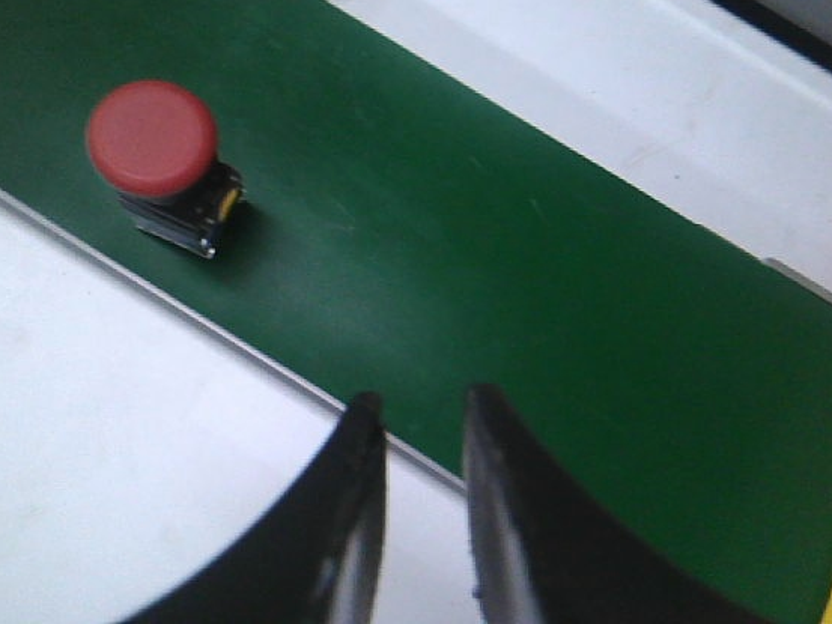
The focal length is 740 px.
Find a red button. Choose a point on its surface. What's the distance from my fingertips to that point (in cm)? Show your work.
Where the fingertips would meet: at (441, 448), depth: about 11.7 cm
Red button: at (151, 131), depth: about 22.2 cm
Forward = object depth - fingertip depth = 22.2 - 11.7 = 10.5 cm
Right of the fingertips: about -8.4 cm
Down from the fingertips: about -6.6 cm
Straight-line distance = sqrt(forward^2 + right^2 + down^2) = sqrt(10.5^2 + (-8.4)^2 + (-6.6)^2) = 15.0 cm
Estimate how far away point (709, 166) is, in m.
0.409
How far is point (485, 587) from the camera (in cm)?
9.8
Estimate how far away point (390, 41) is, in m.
0.329
